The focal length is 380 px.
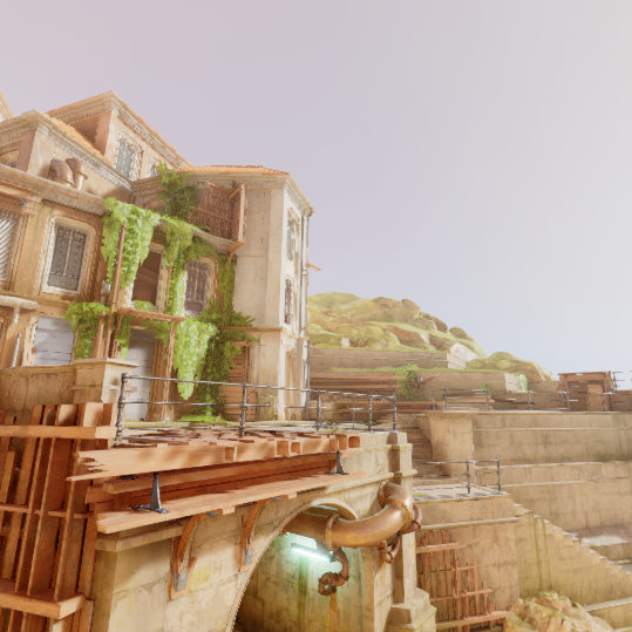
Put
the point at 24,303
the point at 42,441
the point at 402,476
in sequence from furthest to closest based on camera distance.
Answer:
the point at 24,303 → the point at 402,476 → the point at 42,441

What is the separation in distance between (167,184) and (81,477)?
1965 cm

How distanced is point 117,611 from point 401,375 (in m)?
19.7

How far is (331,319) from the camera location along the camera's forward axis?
36.1m

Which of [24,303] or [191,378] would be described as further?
[191,378]

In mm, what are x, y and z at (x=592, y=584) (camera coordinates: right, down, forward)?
(8756, 8494, 10997)

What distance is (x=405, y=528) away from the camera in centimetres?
808

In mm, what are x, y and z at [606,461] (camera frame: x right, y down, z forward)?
(12799, 6400, 15471)

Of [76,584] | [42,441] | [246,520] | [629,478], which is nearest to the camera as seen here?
[76,584]

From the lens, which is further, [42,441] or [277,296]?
[277,296]

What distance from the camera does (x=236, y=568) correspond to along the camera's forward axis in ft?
19.0

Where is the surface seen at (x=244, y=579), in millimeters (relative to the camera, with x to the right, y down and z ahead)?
(-1113, 4164, 5828)

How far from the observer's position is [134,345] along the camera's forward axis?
16.5m

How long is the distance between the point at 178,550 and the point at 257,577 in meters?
6.96

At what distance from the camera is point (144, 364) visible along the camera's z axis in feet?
54.6

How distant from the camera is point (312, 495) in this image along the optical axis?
280 inches

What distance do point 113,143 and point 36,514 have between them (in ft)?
69.8

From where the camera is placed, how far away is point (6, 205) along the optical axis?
47.9 feet

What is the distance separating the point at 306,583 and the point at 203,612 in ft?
16.8

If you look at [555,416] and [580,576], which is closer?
[580,576]

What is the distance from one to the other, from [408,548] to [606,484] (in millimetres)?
11798

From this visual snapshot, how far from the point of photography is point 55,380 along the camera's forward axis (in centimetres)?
565

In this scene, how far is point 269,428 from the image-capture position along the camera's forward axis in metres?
13.6
